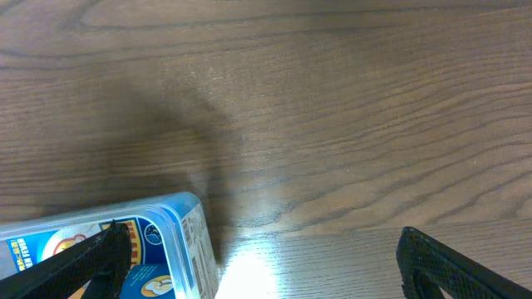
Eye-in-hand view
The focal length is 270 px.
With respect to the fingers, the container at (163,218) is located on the left.
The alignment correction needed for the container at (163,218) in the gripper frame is 2.8 in left and 2.1 in down.
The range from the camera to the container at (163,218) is 7.4 in.
